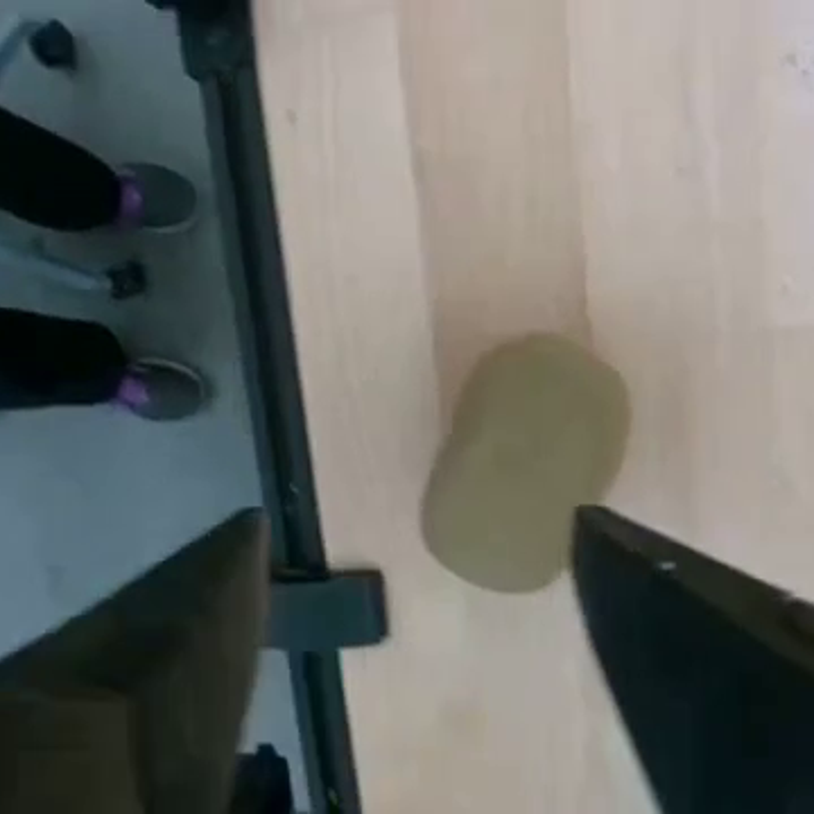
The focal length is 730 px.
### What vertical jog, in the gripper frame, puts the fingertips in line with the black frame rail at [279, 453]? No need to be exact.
It's 0.05 metres down in the gripper's frame.

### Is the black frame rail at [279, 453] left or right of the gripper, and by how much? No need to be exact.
My estimate is 0.03 metres to the left.

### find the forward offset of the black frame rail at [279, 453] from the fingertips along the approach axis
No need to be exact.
Approximately 0.13 metres.

